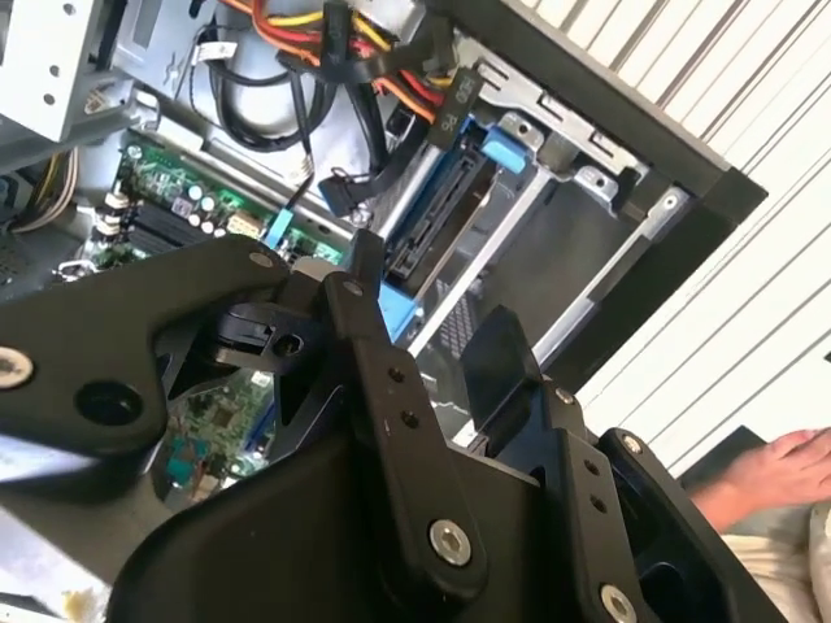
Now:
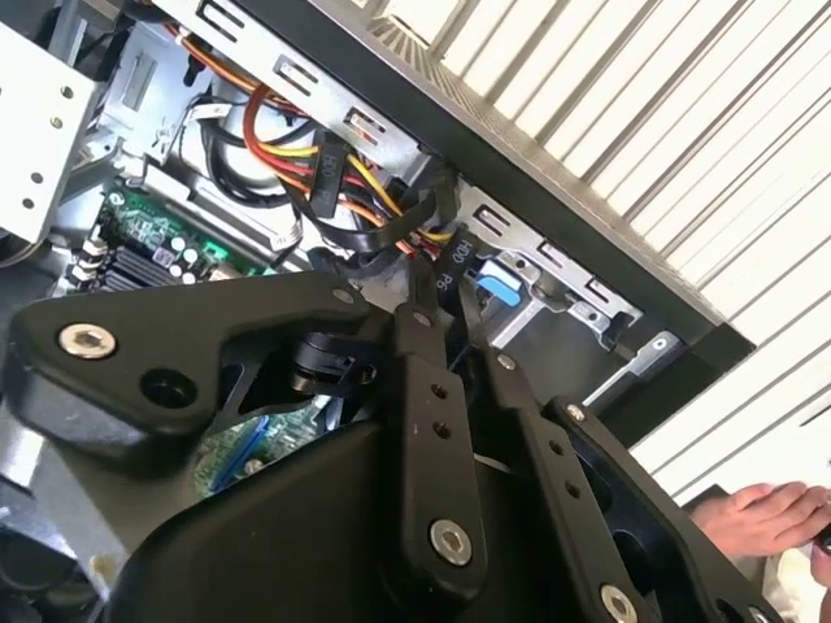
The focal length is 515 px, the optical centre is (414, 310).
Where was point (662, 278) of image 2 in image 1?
[664, 120]
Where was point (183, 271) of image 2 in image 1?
[202, 221]
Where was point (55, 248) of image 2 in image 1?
[79, 208]
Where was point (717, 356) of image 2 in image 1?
[729, 207]
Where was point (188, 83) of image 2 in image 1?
[194, 14]
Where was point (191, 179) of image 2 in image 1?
[204, 129]
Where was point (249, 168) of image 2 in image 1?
[258, 111]
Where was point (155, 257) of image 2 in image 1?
[174, 208]
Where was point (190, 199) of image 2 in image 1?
[203, 149]
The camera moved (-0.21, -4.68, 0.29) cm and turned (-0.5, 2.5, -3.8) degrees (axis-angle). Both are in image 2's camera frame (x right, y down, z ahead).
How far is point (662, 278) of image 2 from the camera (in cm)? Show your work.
In image 1: (664, 120)
Lens distortion: small
With the camera's turn undone = (664, 120) rotated by (0.5, -2.5, 3.8) degrees = (649, 135)
Disparity in y = 135 - 278 = -143 px
Pixels from centre = 135 - 310 = -175 px
Depth = (focal length * move down - pixels from centre * move ahead) / disparity = (515 * (-4.68) - (-175) * 0.29) / (-143) = (-2410.2 - (-50.75)) / (-143) = -2359.45 / (-143) = 16.5 cm
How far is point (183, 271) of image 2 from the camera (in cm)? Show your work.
In image 1: (202, 221)
Lens distortion: small
With the camera's turn undone = (202, 221) rotated by (0.5, -2.5, 3.8) degrees = (182, 200)
Disparity in y = 200 - 271 = -71 px
Pixels from centre = 200 - 310 = -110 px
Depth = (focal length * move down - pixels from centre * move ahead) / disparity = (515 * (-4.68) - (-110) * 0.29) / (-71) = (-2410.2 - (-31.9)) / (-71) = -2378.3 / (-71) = 33.5 cm
